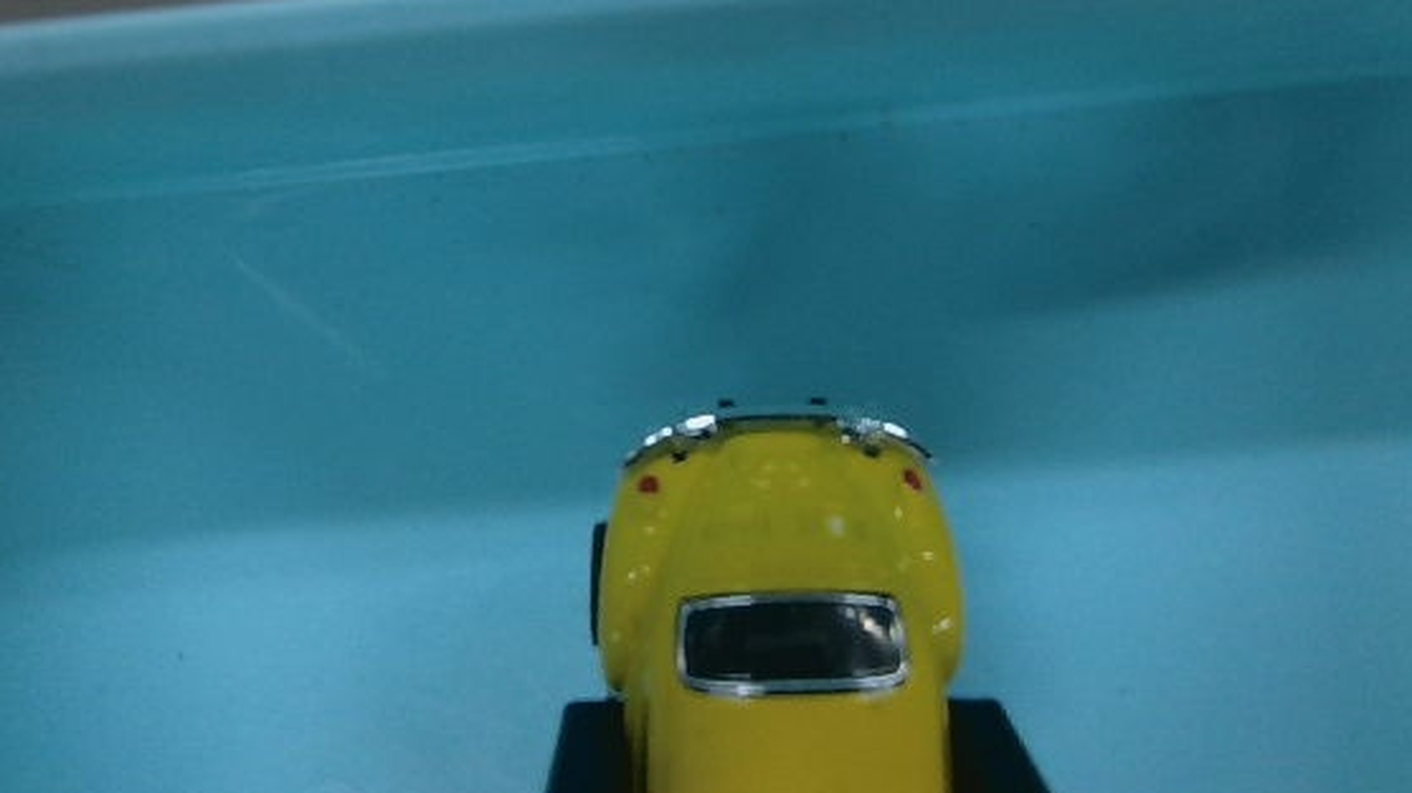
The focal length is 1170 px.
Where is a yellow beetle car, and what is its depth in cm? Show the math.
Pixel: (776, 573)
Edge pixels: (607, 680), (949, 680)
Apparent size = 949 - 607 = 342 px
Actual size: about 4.1 cm
Depth = focal length * actual size / apparent size = 1170 * 4.1 / 342 = 14.0 cm
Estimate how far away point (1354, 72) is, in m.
0.183
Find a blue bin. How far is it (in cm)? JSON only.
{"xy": [292, 307], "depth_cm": 19.5}
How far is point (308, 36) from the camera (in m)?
0.095
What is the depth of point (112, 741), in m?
0.209
